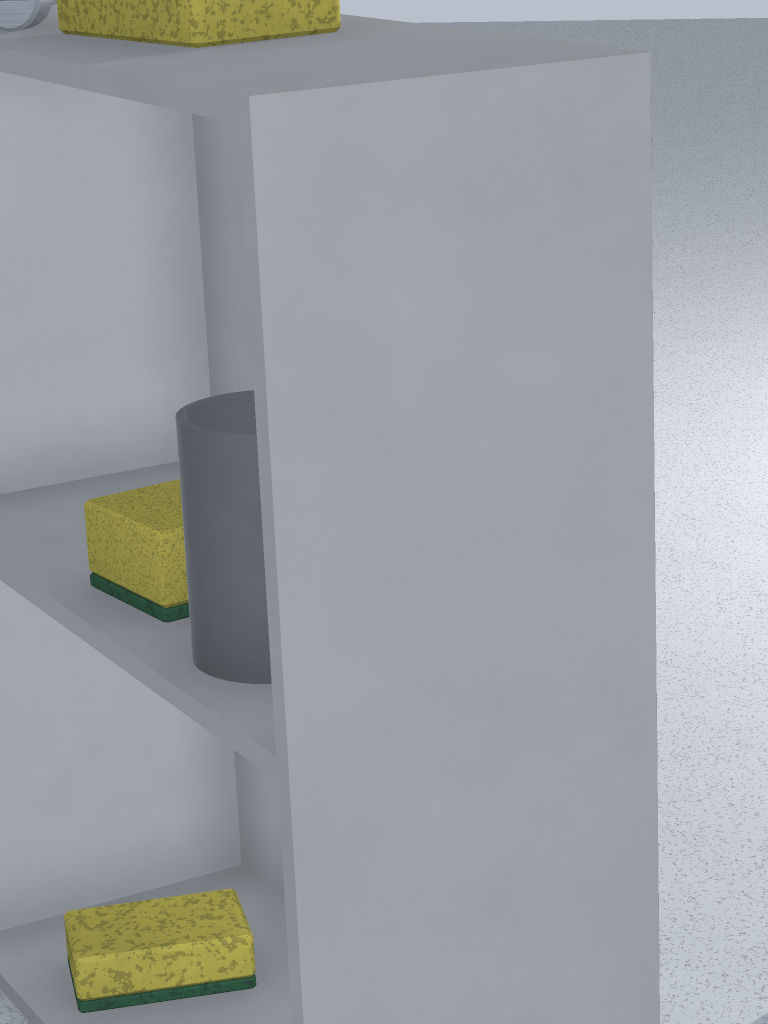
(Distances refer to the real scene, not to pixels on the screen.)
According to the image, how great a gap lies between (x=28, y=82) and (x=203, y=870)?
1.421ft

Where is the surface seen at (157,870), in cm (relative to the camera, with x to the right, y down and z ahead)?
(-12.1, 19.2, 127.3)

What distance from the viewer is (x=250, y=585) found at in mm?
899

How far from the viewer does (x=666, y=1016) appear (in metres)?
1.139

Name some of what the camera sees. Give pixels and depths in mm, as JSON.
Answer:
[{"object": "sponge", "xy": [159, 950], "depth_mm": 1146}]

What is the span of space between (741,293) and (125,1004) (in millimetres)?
1720

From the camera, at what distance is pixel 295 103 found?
2.537 feet

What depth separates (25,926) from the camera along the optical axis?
1.238 metres

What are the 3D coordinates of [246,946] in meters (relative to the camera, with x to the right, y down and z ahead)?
(-0.067, 0.211, 1.155)

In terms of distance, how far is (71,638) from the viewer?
121.5 centimetres

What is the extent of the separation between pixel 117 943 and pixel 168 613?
243 millimetres

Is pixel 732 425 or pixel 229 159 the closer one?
pixel 229 159

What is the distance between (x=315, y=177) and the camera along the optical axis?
0.783m

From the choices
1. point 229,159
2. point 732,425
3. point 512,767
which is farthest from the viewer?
point 732,425

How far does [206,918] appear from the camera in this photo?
1.174 m

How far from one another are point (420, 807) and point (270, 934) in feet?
1.235

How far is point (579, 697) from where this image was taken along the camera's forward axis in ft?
2.917

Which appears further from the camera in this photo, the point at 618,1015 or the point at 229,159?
the point at 229,159
